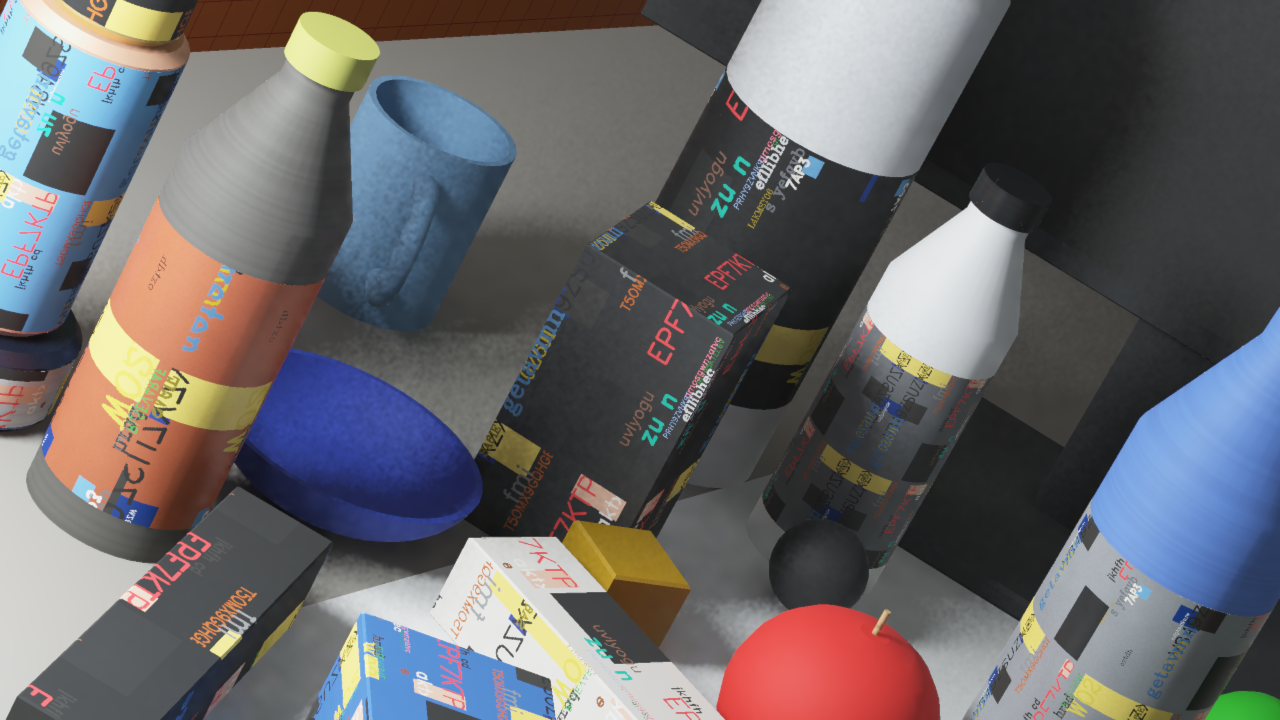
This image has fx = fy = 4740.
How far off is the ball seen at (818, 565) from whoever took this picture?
Around 186 cm
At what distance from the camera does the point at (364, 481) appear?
Around 180 cm
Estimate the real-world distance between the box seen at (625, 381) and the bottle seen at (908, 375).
Around 14 cm
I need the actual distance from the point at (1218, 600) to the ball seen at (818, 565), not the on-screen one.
Around 22 cm
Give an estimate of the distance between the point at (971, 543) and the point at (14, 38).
Around 52 cm
